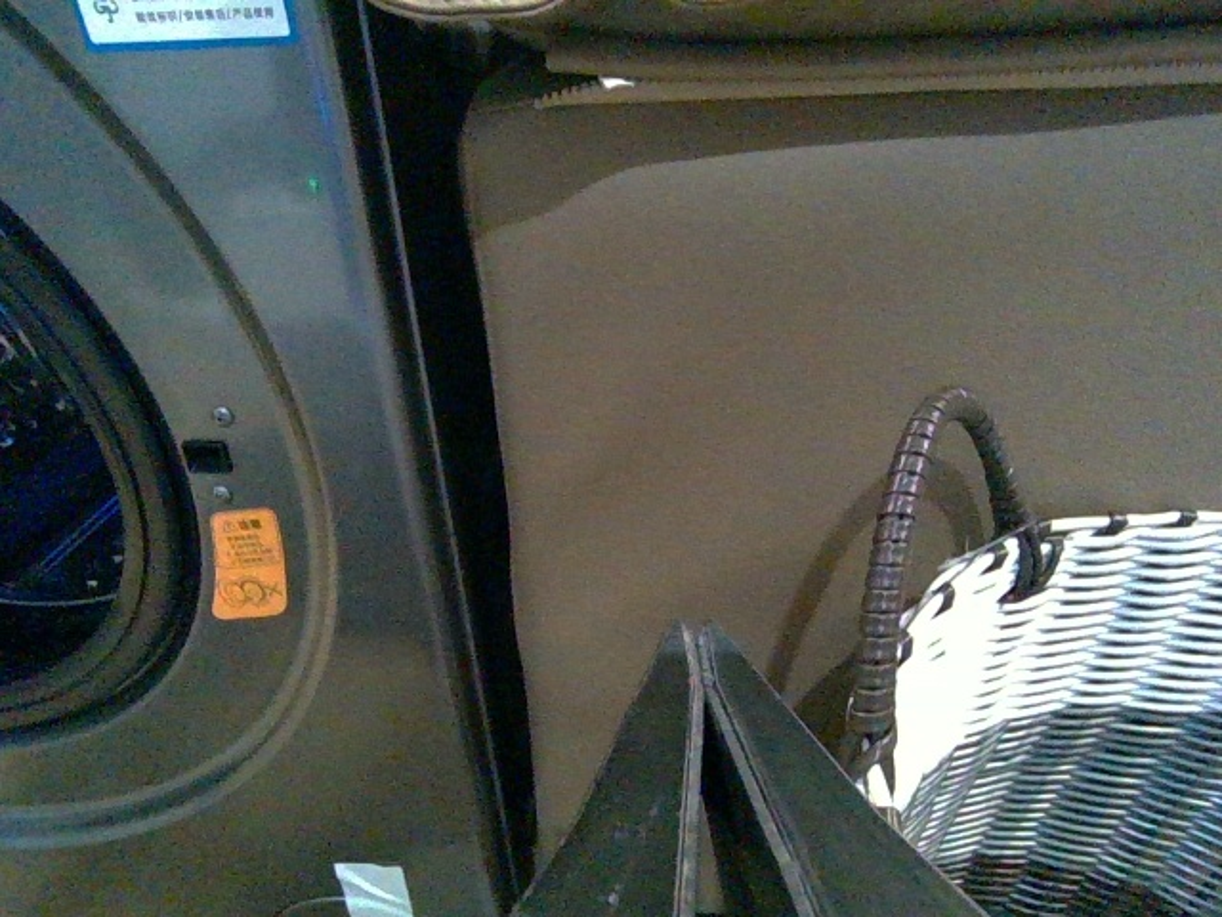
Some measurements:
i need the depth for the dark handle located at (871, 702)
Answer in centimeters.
Approx. 20.2 cm.
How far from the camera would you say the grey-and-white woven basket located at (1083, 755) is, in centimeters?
Approx. 7.7 cm.
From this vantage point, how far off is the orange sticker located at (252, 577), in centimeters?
Approx. 33.7 cm.
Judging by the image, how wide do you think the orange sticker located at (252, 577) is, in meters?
Approx. 0.031 m.
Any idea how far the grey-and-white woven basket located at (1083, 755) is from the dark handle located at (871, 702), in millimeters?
Approx. 131 mm.
